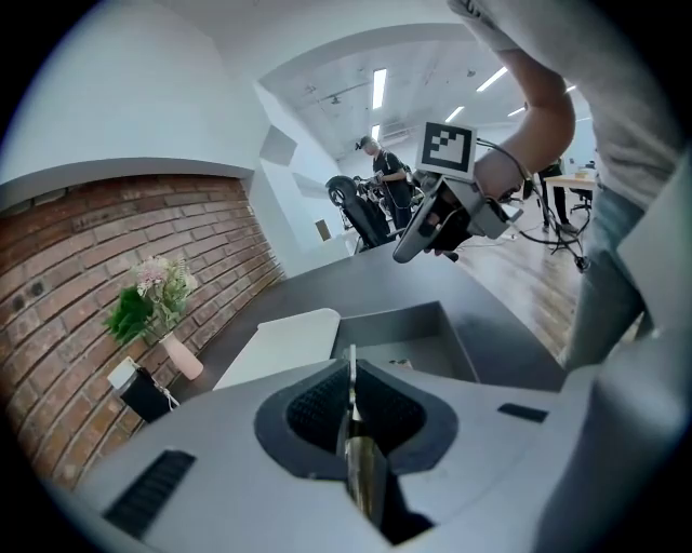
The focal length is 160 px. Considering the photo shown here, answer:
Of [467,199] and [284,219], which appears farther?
[284,219]

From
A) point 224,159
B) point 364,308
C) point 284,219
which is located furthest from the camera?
point 284,219

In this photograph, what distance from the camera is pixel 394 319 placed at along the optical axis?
0.189 meters

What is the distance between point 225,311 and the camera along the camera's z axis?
1.887ft

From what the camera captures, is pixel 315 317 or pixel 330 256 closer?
pixel 315 317

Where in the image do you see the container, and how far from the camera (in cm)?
[416,335], 19.1 cm

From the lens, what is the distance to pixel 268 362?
166 millimetres

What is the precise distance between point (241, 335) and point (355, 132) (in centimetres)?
498.2

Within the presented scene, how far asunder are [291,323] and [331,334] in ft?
0.225

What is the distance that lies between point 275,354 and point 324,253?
643 mm

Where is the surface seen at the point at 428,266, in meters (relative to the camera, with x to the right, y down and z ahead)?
(0.192, -0.026, 0.370)

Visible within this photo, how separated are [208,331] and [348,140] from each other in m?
5.079

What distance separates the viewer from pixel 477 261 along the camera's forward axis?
4.775 feet

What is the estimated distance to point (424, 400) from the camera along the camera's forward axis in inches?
2.10

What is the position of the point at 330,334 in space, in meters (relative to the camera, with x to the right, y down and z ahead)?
(-0.021, 0.066, 0.179)

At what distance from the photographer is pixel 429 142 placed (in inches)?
5.24

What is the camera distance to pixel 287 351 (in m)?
0.174

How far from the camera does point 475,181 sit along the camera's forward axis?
131mm
